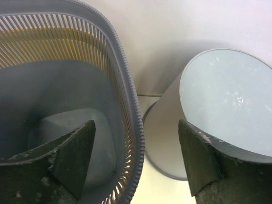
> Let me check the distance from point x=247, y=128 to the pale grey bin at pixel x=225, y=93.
About 5.7 centimetres apart.
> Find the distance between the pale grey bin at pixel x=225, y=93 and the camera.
That's 24.8 centimetres.
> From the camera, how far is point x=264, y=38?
Somewhere near 30.5 centimetres.
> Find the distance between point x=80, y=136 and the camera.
Roughly 11.0 centimetres from the viewpoint.
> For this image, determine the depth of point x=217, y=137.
I'd say 21.9 centimetres.
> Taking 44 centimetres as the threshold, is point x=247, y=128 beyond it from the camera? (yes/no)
no
